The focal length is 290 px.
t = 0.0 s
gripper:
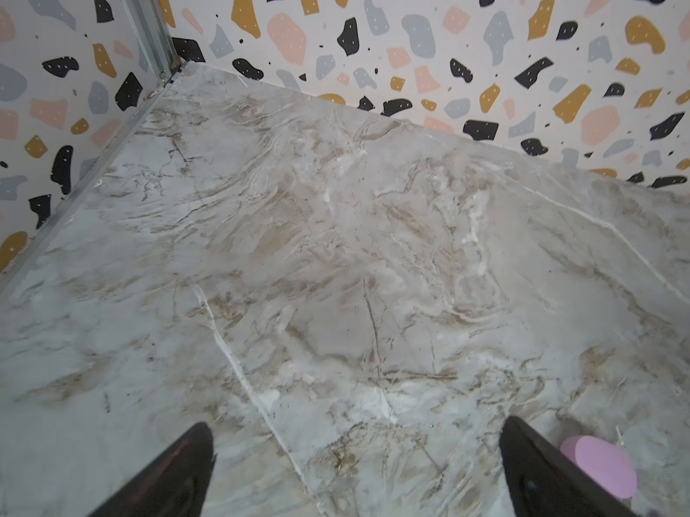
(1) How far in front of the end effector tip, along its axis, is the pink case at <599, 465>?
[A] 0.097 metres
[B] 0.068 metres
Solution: [A] 0.097 metres
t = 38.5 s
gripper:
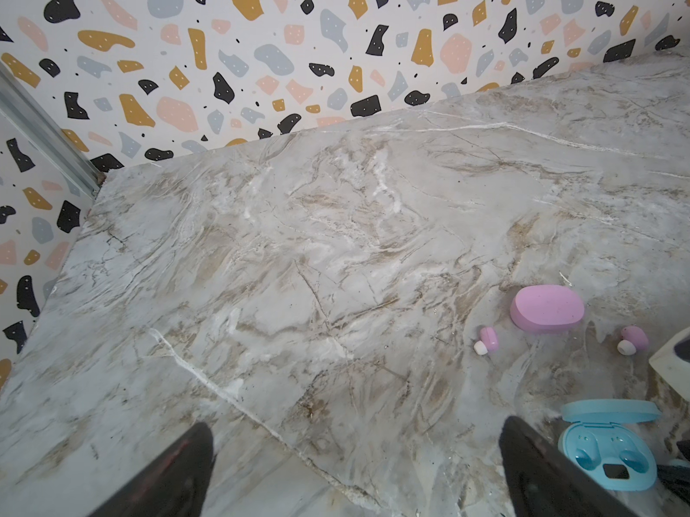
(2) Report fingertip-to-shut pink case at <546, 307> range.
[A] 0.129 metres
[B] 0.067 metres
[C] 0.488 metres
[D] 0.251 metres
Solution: [D] 0.251 metres
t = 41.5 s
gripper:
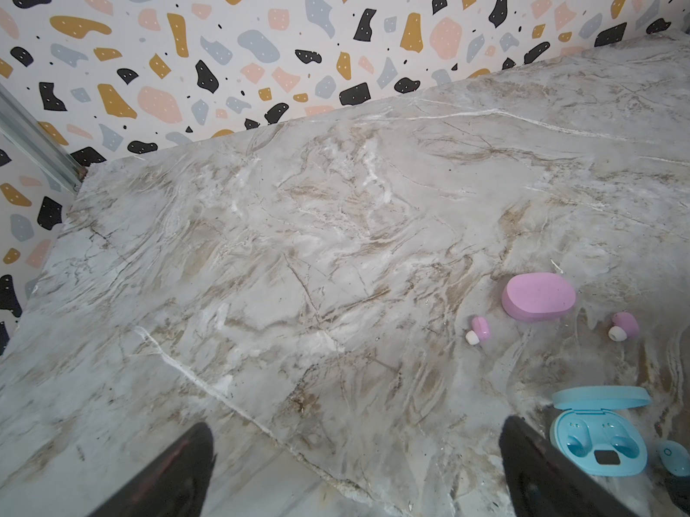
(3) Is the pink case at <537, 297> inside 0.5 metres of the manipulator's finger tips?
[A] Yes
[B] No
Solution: [A] Yes
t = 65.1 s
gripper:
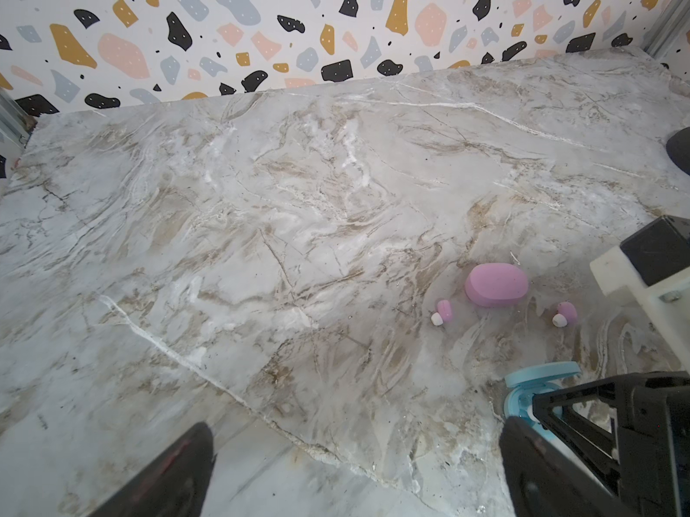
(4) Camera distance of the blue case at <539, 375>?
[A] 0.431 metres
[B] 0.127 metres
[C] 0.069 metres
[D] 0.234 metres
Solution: [D] 0.234 metres
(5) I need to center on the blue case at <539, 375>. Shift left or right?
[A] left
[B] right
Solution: [B] right
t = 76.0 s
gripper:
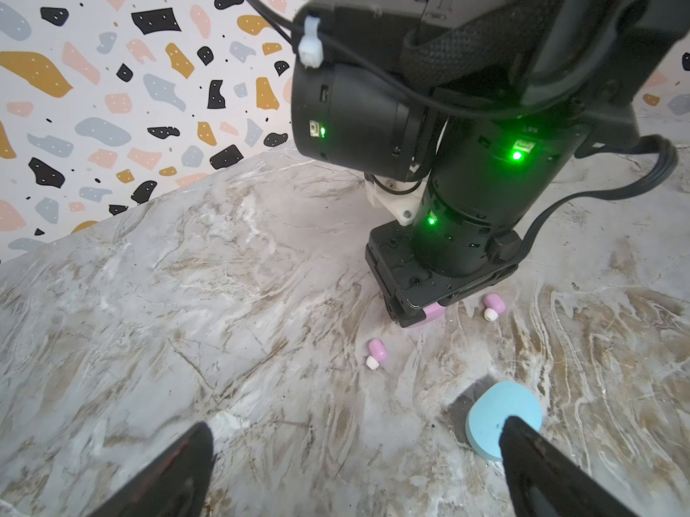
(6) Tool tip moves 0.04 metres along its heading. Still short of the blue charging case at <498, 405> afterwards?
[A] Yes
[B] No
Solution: [A] Yes
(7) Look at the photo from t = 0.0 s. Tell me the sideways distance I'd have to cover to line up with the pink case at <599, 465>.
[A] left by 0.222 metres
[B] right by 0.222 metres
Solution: [B] right by 0.222 metres
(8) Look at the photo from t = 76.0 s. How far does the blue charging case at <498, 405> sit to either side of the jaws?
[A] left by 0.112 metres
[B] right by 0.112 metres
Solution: [B] right by 0.112 metres
